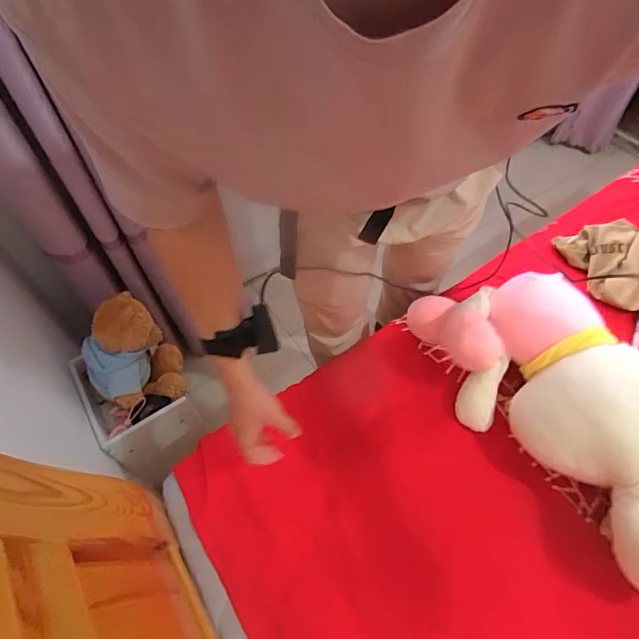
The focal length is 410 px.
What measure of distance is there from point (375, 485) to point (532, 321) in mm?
445

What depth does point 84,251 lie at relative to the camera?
100.0 centimetres

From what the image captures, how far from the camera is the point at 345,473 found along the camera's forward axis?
76.7cm

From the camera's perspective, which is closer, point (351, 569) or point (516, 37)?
point (516, 37)

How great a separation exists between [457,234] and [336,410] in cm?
42.4

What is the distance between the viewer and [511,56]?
0.782ft

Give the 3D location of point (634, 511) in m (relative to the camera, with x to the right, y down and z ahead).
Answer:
(0.476, 0.290, 0.622)

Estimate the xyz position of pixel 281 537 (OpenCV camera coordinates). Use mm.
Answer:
(-65, 367, 692)

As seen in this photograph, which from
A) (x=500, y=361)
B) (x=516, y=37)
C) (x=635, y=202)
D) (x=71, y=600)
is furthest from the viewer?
(x=635, y=202)

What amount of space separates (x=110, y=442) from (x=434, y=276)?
2.748 ft

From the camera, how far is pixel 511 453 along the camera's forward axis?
2.643 feet

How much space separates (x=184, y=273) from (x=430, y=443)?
578 mm

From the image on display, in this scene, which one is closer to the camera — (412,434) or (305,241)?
(305,241)

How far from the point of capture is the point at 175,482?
76.5 cm

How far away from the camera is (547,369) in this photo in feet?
2.498

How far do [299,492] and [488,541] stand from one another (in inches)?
13.32

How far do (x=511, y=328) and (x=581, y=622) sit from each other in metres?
0.496

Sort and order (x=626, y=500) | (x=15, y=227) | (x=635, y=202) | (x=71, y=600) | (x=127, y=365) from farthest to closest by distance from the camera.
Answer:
(x=635, y=202), (x=15, y=227), (x=127, y=365), (x=626, y=500), (x=71, y=600)

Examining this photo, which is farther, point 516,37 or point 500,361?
point 500,361

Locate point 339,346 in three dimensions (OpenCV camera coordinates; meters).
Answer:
(0.048, 0.065, 0.994)

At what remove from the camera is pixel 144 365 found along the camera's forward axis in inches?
39.08

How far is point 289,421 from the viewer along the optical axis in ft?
2.021

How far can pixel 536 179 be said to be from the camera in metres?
2.230
